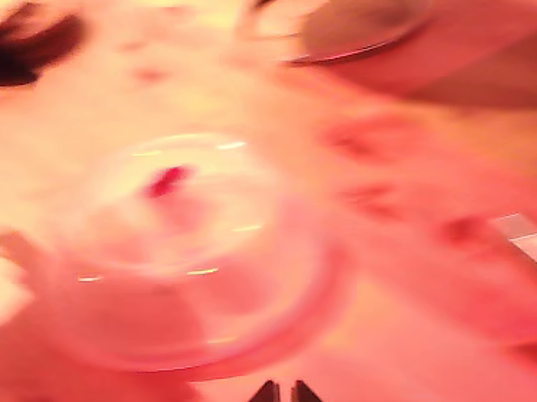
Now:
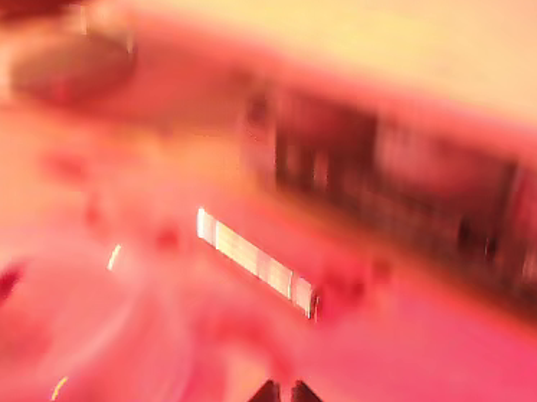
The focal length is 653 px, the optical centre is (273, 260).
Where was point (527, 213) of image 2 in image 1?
out of view
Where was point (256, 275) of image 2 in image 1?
out of view
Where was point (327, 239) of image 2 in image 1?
out of view
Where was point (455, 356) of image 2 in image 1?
out of view
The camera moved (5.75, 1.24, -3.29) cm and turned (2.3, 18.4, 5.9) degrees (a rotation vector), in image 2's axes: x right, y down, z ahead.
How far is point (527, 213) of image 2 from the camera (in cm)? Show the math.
Same point in image 1: out of view, so can't triangulate
Depth ≈ 39.5 cm
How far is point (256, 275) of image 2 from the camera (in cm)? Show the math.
Same point in image 1: out of view, so can't triangulate
Depth ≈ 44.3 cm
